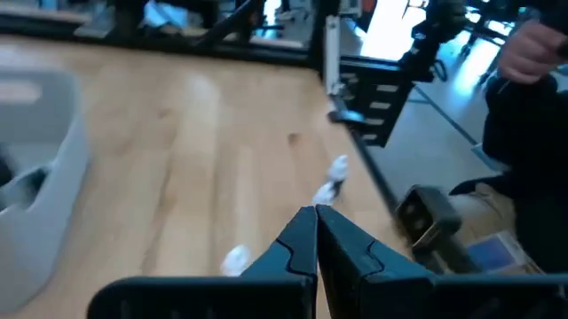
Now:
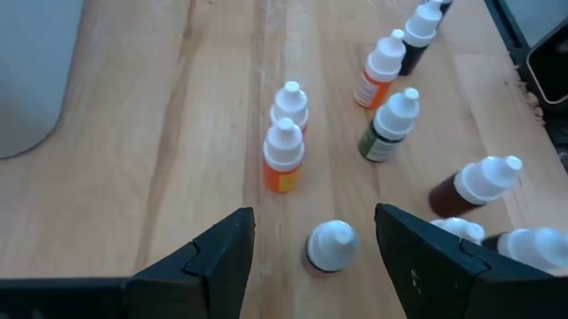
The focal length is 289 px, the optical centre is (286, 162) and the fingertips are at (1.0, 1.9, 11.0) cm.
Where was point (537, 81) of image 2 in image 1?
[404, 228]
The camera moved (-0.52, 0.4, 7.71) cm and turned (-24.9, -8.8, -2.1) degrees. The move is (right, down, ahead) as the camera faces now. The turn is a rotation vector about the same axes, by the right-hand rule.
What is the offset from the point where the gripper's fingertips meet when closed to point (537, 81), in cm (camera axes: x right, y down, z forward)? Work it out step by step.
In image 1: (404, 228)
Lens distortion: small
Without the rotation = (404, 228) rotated by (24.9, 8.8, 2.1) degrees = (459, 106)
Shift in x = 459 - 537 = -78 px
Pixels from centre = 459 - 286 = 173 px
Depth = (focal length · move right - pixels from centre · move ahead) / shift = (289 · (-0.52) - 173 · 7.71) / (-78) = (-150.28 - 1333.83) / (-78) = -1484.11 / (-78) = 19.0 cm
Right of the camera ≈ 16.8 cm
Down from the camera ≈ -5.4 cm
Offset = (right, down, depth) - fingertips = (16.8, -5.4, 19.0) - (1.0, 1.9, 11.0) = (15.8, -7.3, 8.0) cm
Would the fingertips close on that exact spot? no
